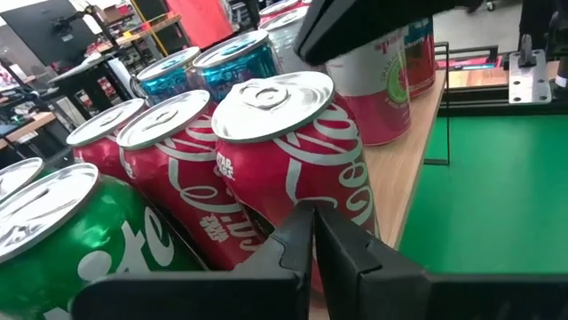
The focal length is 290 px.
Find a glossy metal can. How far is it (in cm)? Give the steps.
Location: (241, 60)
Edge pixels: (203, 80), (273, 47)
Span in the image = √((273 − 203)² + (80 − 47)²) = 77 px
Physical span ≈ 4.6 cm
Distance = focal length × physical span ÷ span in the image = 290 × 4.6 ÷ 77 = 17.3 cm
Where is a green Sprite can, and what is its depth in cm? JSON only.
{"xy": [20, 172], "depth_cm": 15.4}
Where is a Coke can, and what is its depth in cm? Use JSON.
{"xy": [166, 140], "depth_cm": 13.4}
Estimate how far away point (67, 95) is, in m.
2.569
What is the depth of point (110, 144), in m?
0.168
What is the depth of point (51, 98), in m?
2.482
